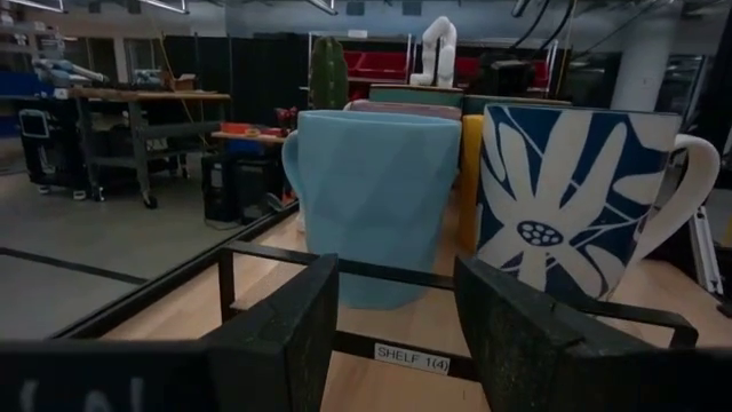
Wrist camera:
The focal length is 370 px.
At what distance from the camera does point (206,218) appear, in m?
3.20m
At what distance from the camera does point (609,70) appear, in m?
4.36m
At what distance from the camera does point (268,65) appear, in m?
3.90m
